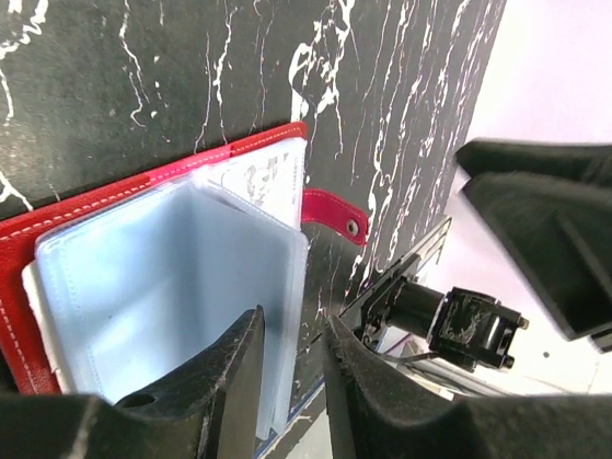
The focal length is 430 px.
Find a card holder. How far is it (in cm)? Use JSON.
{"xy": [147, 278], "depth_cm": 14.9}
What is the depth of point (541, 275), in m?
0.181
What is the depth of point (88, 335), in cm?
13.5
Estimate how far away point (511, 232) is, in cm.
17.3
